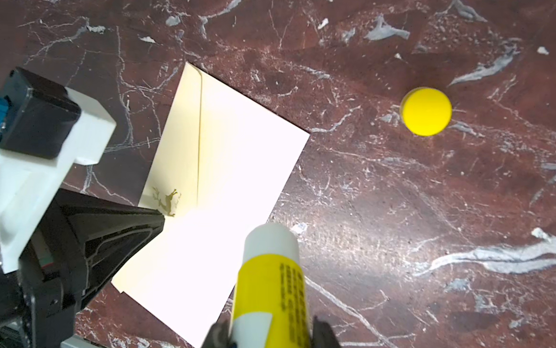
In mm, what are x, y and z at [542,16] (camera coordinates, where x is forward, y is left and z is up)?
(178, -146, 81)

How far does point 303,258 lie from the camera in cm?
25.5

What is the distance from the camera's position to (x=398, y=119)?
21.2 cm

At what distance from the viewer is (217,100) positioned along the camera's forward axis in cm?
24.6

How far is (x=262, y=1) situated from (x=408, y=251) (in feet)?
0.63

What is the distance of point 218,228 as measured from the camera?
0.891ft

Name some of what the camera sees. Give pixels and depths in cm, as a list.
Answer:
- yellow glue stick (271, 308): 9.5 cm
- loose yellow cap (426, 111): 18.4 cm

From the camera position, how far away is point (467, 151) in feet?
0.67

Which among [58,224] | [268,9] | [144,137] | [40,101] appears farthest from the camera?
[144,137]

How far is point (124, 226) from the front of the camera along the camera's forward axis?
0.649 ft

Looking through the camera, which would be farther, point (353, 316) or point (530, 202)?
point (353, 316)

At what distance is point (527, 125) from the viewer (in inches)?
7.58

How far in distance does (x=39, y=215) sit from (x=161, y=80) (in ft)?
0.44

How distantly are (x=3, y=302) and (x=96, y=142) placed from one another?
0.10m

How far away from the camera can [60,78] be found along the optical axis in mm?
289

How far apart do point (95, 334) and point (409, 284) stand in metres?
0.33

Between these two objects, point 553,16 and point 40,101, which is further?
point 553,16

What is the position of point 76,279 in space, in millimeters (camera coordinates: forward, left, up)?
(182, 115, -55)
